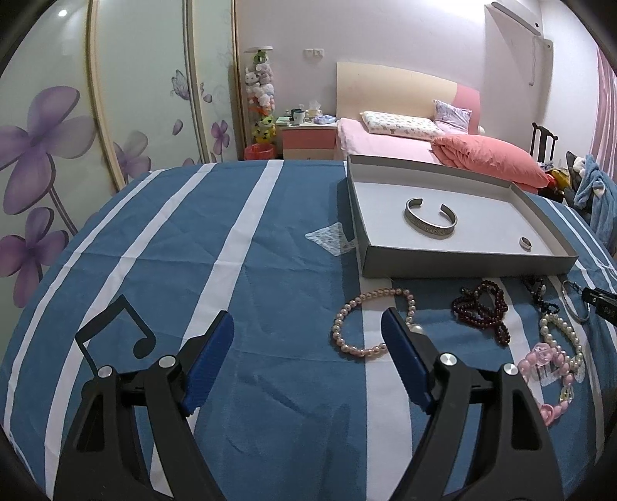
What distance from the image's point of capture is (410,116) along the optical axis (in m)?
1.792

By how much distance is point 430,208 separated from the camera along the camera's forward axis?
0.277m

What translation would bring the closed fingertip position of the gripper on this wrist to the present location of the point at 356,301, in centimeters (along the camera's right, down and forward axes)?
(3.6, 0.4, 4.4)

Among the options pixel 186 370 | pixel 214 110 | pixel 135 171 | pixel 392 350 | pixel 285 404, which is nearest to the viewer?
pixel 186 370

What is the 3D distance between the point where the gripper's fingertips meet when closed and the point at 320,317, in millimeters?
41

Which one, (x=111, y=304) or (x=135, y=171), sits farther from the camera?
(x=135, y=171)

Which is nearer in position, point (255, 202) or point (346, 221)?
point (346, 221)

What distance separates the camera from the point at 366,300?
0.179 meters

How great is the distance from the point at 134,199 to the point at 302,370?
384 mm

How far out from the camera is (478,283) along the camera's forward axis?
0.184m

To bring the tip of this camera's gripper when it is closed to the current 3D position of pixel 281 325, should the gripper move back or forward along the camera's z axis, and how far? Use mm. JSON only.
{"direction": "forward", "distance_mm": 32}

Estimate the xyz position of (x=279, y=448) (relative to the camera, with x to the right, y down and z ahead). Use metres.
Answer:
(-0.016, 0.111, 0.099)

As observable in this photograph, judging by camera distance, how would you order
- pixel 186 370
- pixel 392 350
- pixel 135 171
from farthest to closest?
pixel 135 171, pixel 392 350, pixel 186 370

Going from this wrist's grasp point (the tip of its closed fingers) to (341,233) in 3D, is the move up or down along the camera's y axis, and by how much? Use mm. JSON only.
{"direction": "up", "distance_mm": 52}

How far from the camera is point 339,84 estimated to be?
169.1 centimetres

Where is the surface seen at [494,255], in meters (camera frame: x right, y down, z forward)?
(0.166, 0.004, 0.165)

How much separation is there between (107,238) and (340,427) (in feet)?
1.139

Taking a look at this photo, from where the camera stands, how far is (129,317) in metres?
0.158

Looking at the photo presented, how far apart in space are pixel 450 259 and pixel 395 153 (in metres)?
1.329

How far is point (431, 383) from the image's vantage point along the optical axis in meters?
0.062

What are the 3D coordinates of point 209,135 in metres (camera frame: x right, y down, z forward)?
(-0.665, -0.781, 1.378)

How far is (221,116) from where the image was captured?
59.94 inches

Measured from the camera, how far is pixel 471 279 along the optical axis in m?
0.188

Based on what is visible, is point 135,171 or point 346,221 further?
point 135,171

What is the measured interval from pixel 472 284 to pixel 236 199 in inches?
11.42

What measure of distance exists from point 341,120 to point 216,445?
7.063 feet

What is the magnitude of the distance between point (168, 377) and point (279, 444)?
0.085 meters
